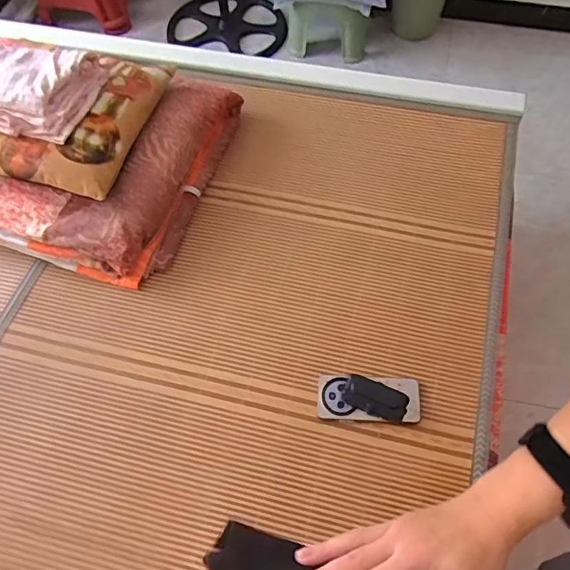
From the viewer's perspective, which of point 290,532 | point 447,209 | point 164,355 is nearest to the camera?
point 290,532

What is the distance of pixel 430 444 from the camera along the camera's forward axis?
81.4 centimetres

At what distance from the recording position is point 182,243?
3.525 feet

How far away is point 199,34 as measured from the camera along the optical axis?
8.353ft

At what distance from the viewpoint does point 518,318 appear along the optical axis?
1414 mm

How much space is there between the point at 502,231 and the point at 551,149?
931mm

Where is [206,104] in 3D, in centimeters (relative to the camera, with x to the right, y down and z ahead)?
(-17.4, -40.4, 117.6)

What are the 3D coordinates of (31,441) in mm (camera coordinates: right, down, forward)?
(-435, 270, 879)

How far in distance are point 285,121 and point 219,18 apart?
146.5cm

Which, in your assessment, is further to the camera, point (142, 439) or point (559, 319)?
point (559, 319)

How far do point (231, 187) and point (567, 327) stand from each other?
0.989 m

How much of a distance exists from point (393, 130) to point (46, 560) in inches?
44.05

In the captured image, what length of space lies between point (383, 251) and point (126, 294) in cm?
52.7

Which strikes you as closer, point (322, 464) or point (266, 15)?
point (322, 464)

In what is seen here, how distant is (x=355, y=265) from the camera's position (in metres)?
1.045

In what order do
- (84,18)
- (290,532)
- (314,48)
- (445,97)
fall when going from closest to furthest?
(290,532) < (445,97) < (314,48) < (84,18)

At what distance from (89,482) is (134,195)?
536 mm

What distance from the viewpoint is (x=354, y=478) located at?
0.830 meters

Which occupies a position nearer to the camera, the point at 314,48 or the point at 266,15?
the point at 314,48

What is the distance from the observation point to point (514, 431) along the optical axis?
3.959ft

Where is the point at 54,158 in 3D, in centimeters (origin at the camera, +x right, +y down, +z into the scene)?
(-42.7, -23.3, 97.7)

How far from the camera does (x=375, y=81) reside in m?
1.277

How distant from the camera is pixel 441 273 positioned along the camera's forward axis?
1.012 metres
